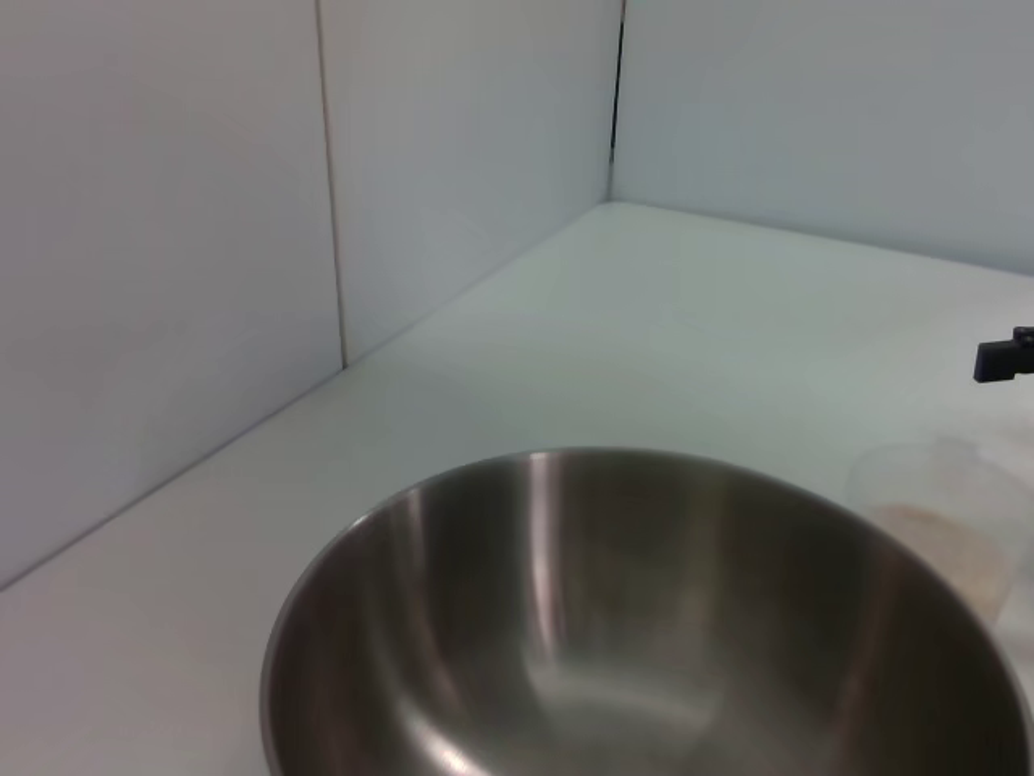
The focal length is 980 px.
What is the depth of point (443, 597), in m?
0.371
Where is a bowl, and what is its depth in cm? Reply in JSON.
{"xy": [647, 632], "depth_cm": 39.7}
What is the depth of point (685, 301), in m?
0.722
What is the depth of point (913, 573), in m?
0.336
